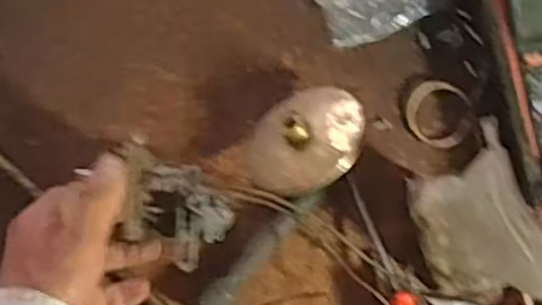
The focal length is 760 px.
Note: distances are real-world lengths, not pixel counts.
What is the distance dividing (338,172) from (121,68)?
0.645ft

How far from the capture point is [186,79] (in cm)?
59.8

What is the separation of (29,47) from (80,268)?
0.757 ft

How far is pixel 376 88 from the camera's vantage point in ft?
1.99

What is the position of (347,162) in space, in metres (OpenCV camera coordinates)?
(0.055, 0.007, 0.531)

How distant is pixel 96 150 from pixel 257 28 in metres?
0.16

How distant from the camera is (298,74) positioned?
60.5cm

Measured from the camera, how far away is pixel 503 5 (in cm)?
57.2

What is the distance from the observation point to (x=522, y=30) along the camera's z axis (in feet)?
1.88

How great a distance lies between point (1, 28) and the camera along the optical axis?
23.44 inches

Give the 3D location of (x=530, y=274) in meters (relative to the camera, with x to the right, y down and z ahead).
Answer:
(0.163, 0.076, 0.467)

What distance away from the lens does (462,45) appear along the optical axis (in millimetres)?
615

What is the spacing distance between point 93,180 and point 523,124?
316 millimetres

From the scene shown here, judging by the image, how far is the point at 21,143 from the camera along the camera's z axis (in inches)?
23.58

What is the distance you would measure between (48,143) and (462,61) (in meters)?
0.34

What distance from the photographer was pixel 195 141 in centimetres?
59.9

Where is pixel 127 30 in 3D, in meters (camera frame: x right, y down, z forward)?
(-0.112, -0.096, 0.599)

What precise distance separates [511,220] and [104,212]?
0.25m
